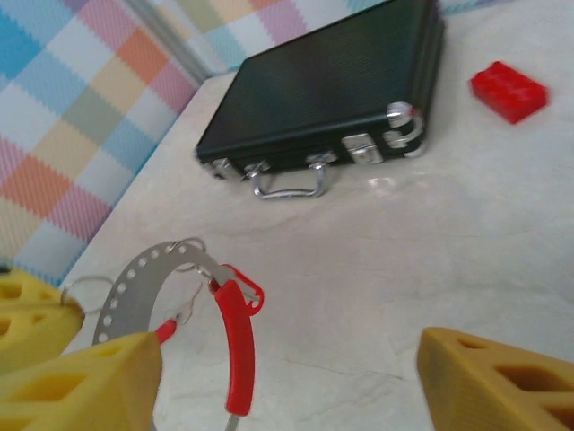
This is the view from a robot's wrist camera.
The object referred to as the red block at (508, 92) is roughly 6.1 centimeters long.
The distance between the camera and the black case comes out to 36.0 centimeters.
